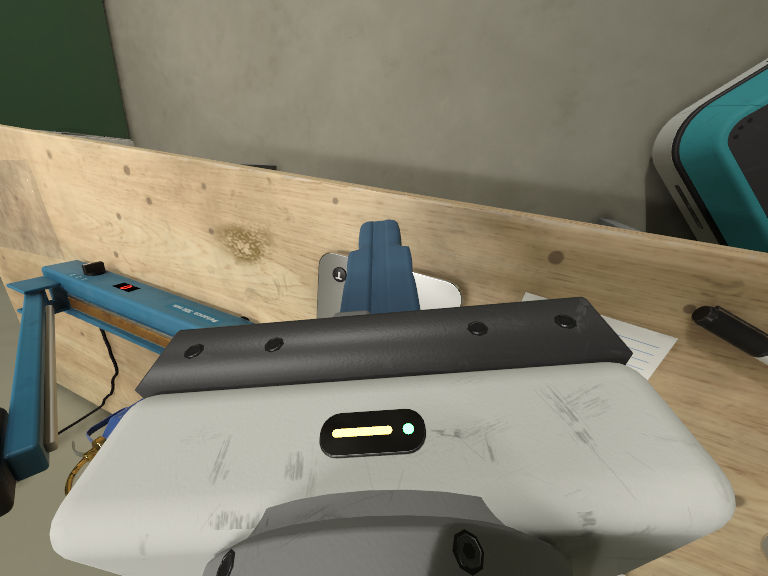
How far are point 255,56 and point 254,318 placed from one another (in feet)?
4.351

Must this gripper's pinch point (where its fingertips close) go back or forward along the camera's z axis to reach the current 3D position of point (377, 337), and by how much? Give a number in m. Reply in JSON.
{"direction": "back", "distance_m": 0.089}

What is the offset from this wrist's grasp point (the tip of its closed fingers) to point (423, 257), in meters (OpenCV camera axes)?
(0.044, -0.005, 0.155)

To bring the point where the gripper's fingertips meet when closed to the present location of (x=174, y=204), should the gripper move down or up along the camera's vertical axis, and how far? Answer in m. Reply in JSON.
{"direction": "up", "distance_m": 0.092}

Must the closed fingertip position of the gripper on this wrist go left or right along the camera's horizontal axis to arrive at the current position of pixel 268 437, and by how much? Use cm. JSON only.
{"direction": "left", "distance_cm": 2.0}

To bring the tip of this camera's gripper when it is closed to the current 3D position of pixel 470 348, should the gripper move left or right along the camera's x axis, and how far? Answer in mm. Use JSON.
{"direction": "right", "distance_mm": 21}

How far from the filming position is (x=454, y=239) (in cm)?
29.8

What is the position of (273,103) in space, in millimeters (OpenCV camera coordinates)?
(-476, -794, 1271)

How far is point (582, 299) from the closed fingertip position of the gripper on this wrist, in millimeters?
105

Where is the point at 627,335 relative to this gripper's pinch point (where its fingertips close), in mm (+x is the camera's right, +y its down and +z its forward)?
(223, 71, 107)

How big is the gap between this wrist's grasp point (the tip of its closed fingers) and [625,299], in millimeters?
241

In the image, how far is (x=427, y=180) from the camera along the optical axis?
1149 mm

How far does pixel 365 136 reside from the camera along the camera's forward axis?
117.8cm

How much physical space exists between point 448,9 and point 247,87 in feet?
2.863

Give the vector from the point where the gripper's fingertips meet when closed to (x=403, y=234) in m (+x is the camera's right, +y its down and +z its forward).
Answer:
(0.023, -0.029, 0.154)

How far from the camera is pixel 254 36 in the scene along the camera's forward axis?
1.205 metres

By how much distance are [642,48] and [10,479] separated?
1452 mm

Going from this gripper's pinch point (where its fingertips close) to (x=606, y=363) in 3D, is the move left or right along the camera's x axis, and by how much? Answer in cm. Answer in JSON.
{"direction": "right", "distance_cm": 4.8}

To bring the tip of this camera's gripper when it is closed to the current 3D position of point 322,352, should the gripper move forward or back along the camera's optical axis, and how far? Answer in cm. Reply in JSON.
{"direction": "back", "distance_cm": 9.1}

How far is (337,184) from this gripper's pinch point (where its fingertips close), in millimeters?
192
